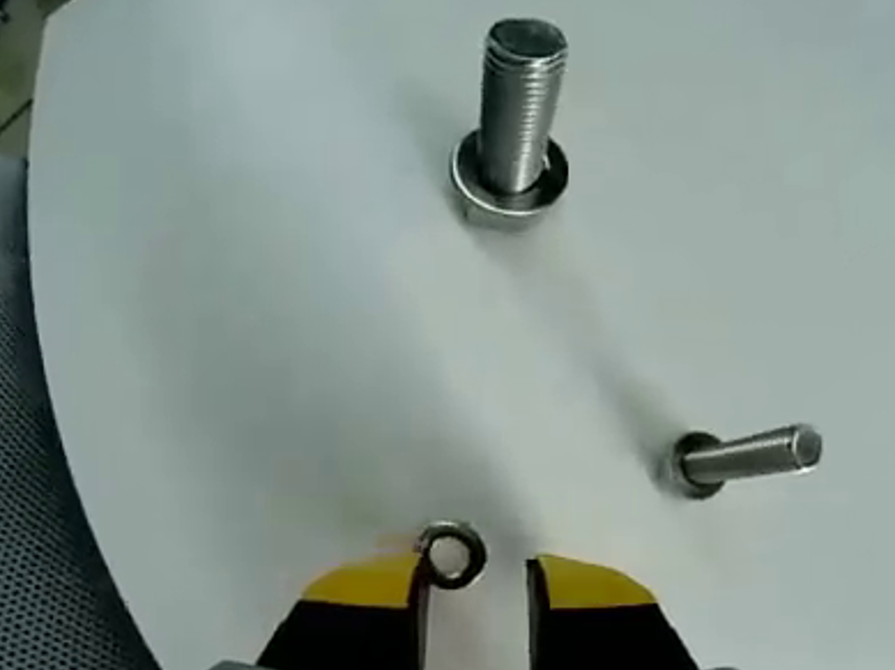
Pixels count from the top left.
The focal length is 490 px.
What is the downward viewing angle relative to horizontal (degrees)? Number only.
72
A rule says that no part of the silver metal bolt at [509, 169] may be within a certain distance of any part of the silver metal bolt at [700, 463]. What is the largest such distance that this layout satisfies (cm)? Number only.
7.9
